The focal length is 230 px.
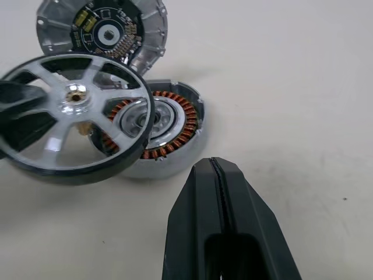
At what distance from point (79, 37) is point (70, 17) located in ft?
0.05

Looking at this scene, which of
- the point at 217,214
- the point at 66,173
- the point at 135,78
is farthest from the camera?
the point at 135,78

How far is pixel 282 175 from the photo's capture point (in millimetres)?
165

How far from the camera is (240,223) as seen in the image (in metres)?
0.06

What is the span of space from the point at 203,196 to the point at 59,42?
15.1cm

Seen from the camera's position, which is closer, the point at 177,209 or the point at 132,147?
the point at 177,209

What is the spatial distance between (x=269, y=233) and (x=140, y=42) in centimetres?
17.3

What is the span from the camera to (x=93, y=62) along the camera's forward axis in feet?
0.49

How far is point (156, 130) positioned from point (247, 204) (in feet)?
0.39

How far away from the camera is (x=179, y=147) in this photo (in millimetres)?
170

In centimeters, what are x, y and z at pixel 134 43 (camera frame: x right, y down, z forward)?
(-4.0, -7.8, 18.5)

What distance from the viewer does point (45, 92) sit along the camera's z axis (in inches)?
4.39

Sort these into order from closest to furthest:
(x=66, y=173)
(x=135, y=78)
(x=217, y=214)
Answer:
(x=217, y=214) → (x=66, y=173) → (x=135, y=78)

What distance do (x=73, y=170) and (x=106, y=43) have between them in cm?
11.5

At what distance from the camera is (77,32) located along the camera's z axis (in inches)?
6.22

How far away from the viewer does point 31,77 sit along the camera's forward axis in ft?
0.47

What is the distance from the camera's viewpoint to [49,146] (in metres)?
0.11

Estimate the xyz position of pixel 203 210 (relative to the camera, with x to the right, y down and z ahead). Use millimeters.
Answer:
(5, 19, 63)

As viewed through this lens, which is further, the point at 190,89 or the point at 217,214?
the point at 190,89

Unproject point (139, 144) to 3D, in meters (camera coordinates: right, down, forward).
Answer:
(-0.023, 0.002, 0.117)

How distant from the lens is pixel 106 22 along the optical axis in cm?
16.4

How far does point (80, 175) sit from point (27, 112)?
0.123 ft

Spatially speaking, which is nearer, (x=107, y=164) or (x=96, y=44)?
(x=107, y=164)
